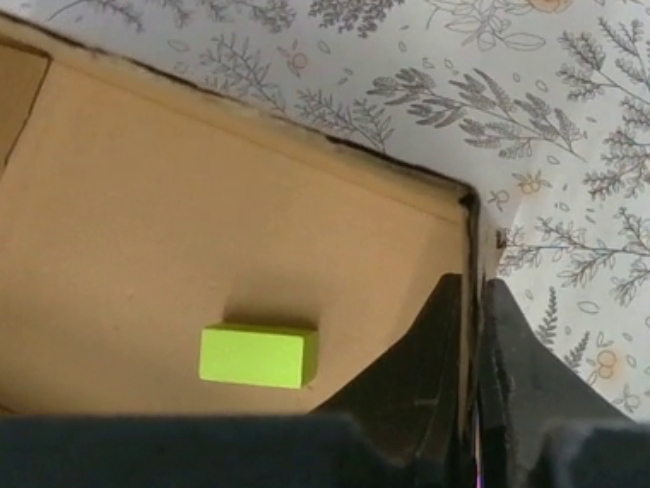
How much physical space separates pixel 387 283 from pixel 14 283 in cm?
19.3

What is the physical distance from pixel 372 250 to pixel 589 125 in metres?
0.12

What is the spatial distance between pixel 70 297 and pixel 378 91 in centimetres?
18.9

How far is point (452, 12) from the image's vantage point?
1.179 ft

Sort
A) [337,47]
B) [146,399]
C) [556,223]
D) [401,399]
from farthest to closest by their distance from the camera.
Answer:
[146,399] > [337,47] > [556,223] > [401,399]

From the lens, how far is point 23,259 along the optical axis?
1.369 feet

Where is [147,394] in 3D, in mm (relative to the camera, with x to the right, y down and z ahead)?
(-87, 76, 405)

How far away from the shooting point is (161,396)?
1.324ft

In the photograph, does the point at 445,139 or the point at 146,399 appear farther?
the point at 146,399

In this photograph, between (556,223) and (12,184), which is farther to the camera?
(12,184)

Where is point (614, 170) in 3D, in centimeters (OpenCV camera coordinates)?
(14.1, -3.6, 34.2)

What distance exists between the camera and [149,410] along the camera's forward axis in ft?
1.33

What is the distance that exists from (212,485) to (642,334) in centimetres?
34.8

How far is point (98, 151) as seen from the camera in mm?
405

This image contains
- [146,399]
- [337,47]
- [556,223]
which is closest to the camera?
[556,223]

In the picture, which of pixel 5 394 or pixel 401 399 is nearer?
pixel 401 399

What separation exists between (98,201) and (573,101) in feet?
0.81

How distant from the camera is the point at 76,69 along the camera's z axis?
40.7 cm

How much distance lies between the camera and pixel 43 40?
1.320ft

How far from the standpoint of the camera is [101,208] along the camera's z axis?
0.41m

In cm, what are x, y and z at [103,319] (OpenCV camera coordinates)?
(-10.9, 3.8, 40.8)

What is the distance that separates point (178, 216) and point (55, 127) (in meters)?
0.08

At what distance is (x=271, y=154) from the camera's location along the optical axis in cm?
38.1
